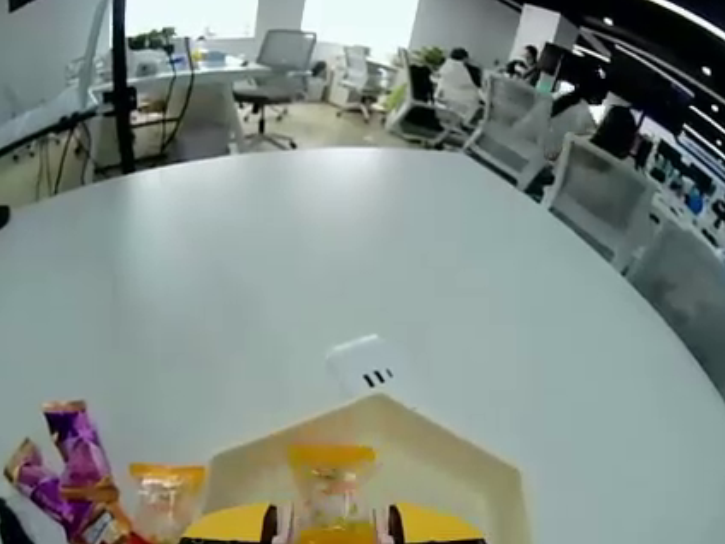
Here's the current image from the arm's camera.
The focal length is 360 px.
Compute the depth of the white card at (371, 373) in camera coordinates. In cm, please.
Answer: approx. 28.1 cm
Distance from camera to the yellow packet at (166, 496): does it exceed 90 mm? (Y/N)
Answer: Y
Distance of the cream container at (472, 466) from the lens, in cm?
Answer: approx. 20.3 cm
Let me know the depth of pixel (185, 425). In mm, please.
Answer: approx. 210 mm
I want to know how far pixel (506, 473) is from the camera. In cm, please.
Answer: approx. 19.4 cm
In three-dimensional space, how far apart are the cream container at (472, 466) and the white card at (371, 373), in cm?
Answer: approx. 11.1 cm
